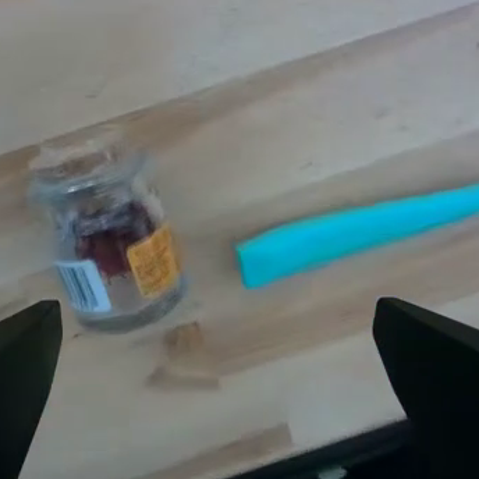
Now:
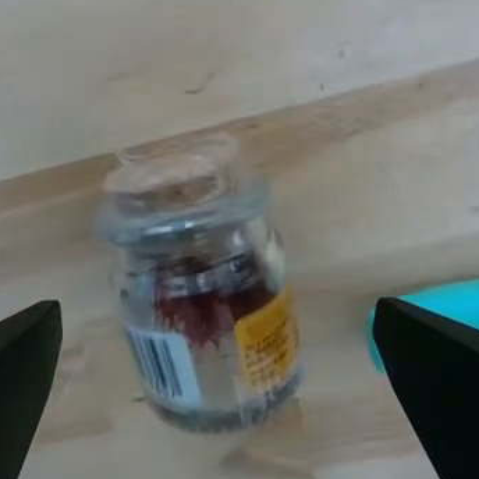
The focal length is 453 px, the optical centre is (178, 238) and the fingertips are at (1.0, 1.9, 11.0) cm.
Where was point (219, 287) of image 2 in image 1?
[115, 226]
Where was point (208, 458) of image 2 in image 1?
[136, 380]
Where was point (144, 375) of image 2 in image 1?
[71, 297]
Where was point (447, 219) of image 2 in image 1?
[282, 174]
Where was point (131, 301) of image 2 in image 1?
[56, 245]
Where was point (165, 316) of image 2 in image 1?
[80, 250]
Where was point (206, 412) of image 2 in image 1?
[116, 317]
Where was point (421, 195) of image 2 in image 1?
[263, 159]
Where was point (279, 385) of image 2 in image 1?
[166, 293]
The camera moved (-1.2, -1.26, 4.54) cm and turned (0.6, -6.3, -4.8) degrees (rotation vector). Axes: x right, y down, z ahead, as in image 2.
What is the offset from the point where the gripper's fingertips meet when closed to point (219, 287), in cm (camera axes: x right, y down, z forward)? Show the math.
Same point in image 1: (115, 226)
Lens distortion: small
Corrected for the turn = (115, 226) rotated by (-0.6, 6.3, 4.8) degrees = (166, 228)
Disparity in y = 228 − 287 = -59 px
Pixels from centre = 228 − 238 = -10 px
Depth = (focal length × move down − pixels from centre × move ahead) ÷ disparity = (453 × (-1.26) − (-10) × 4.54) ÷ (-59) = (-570.78 − (-45.4)) ÷ (-59) = -525.38 ÷ (-59) = 8.9 cm
Right of the camera = (x − centre x) × depth ÷ focal length = (219 − 178) × 8.9 ÷ 453 = 0.8 cm
Down from the camera = (y − centre y) × depth ÷ focal length = (287 − 238) × 8.9 ÷ 453 = 1.0 cm
From the fingertips = (right, down, depth) − fingertips = (0.8, 1.0, 8.9) − (1.0, 1.9, 11.0) = (-0.2, -0.9, -2.1) cm
Would closing now pinch that exact spot? maybe
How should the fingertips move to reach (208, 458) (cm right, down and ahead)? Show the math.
Same point in image 1: (136, 380)
Lens distortion: small
Corrected for the turn = (136, 380) rotated by (-0.6, 6.3, 4.8) degrees = (174, 382)
Disparity in y = 382 − 458 = -76 px
Pixels from centre = 382 − 238 = 144 px
Depth = (focal length × move down − pixels from centre × move ahead) ÷ disparity = (453 × (-1.26) − 144 × 4.54) ÷ (-76) = (-570.78 − 653.76) ÷ (-76) = -1224.54 ÷ (-76) = 16.1 cm
Right of the camera = (x − centre x) × depth ÷ focal length = (208 − 178) × 16.1 ÷ 453 = 1.1 cm
Down from the camera = (y − centre y) × depth ÷ focal length = (458 − 238) × 16.1 ÷ 453 = 7.8 cm
From the fingertips = (right, down, depth) − fingertips = (1.1, 7.8, 16.1) − (1.0, 1.9, 11.0) = (0.1, 5.9, 5.1) cm
Would closing now pinch that exact spot? no
